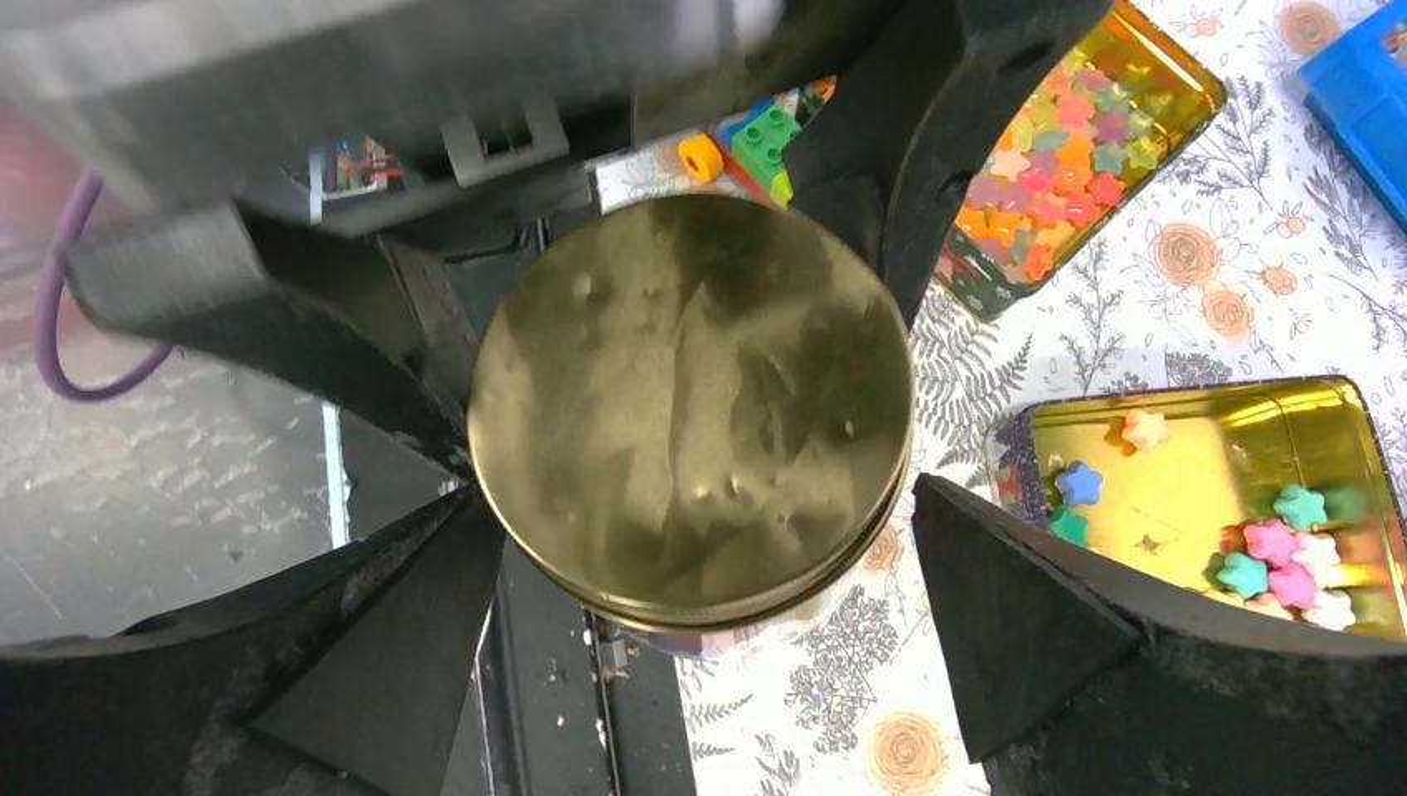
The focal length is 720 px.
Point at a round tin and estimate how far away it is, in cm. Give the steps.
Location: (691, 402)
Endpoints: (540, 566), (852, 254)
Span in the image = sqrt((852 - 540)**2 + (566 - 254)**2) = 441 px
Physical span ~ 8.0 cm
Distance = focal length * physical span / span in the image = 720 * 8.0 / 441 = 13.1 cm
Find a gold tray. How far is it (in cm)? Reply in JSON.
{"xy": [1268, 435], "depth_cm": 39.2}
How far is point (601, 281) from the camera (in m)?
0.138
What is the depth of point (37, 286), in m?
0.407
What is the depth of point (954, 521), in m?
0.124
